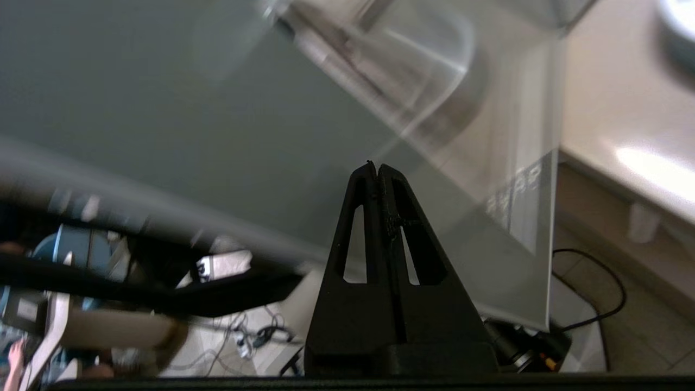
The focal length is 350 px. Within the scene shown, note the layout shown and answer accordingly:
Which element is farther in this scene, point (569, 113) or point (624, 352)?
point (624, 352)

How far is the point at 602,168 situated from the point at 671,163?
0.056 metres

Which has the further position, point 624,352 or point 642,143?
point 624,352

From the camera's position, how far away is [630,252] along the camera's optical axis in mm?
759

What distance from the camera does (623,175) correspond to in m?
0.375

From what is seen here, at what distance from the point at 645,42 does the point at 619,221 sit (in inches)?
20.07

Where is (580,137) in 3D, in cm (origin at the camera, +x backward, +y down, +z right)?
(-41.7, -7.1, 27.4)

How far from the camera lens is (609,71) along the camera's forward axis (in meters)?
0.420

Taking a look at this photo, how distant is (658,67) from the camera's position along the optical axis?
0.388 meters

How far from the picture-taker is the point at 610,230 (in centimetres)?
79.1

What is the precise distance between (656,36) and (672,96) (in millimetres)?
82

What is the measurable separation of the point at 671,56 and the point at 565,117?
112mm

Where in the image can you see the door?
[162, 108]

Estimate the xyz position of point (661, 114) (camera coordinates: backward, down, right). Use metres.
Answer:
(-0.371, -0.087, 0.329)

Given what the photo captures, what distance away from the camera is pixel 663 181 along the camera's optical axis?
351 mm

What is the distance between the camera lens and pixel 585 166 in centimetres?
41.1

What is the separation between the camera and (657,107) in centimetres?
37.5
